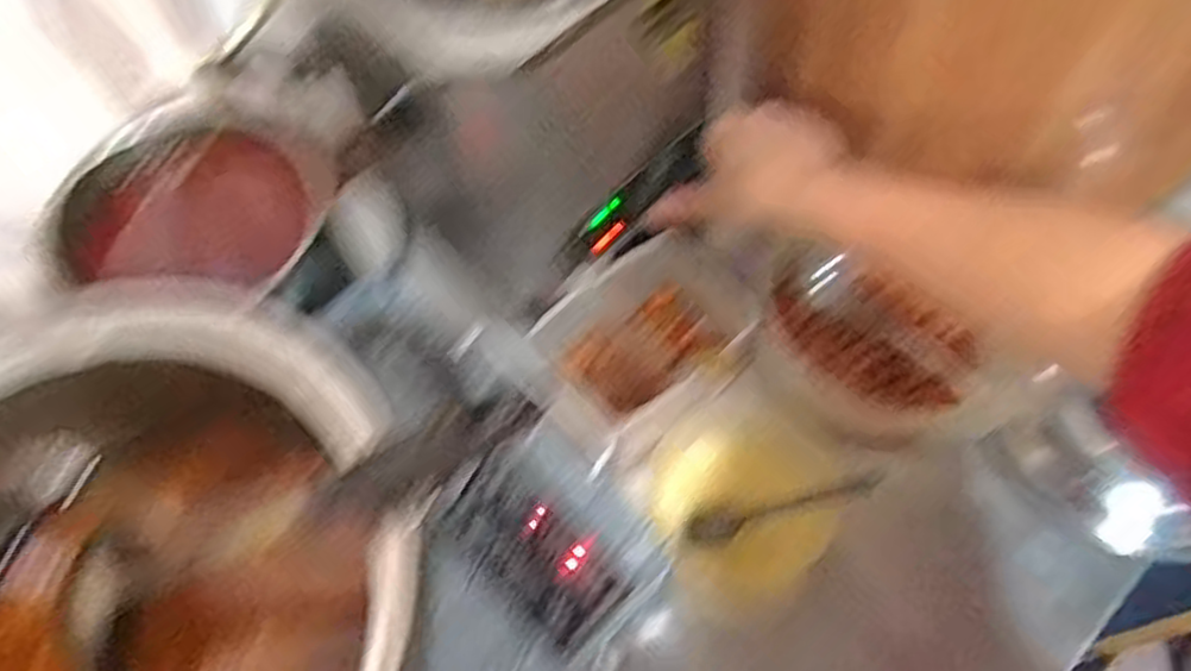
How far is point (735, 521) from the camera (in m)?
0.522
